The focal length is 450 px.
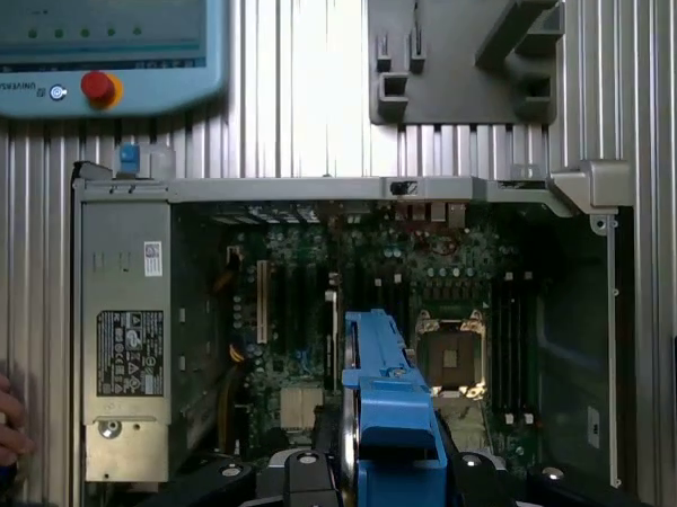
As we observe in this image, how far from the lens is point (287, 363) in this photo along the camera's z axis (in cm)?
47.5

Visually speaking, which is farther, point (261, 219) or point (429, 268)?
point (429, 268)

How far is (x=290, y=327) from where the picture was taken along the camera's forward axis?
1.555 ft

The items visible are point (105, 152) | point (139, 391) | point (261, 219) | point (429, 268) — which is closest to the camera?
point (139, 391)

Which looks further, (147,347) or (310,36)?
(310,36)

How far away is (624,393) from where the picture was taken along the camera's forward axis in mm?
319

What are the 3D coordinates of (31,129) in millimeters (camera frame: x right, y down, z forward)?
(-351, -142, 504)

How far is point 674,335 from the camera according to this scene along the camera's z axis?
48.7 cm

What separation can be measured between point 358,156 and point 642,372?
39.9 cm

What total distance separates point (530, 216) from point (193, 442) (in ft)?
1.195

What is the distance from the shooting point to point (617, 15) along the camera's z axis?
49.4 cm

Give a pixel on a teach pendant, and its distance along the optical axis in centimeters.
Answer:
(95, 35), 46.7 centimeters

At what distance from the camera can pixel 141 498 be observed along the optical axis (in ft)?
1.249

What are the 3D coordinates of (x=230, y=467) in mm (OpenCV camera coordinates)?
(-24, 47, 97)

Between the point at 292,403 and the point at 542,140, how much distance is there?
40.0cm

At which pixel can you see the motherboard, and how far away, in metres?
(433, 305), 0.472 metres

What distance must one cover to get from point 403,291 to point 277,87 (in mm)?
265

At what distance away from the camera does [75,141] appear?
501mm

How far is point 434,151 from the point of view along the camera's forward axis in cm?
49.5
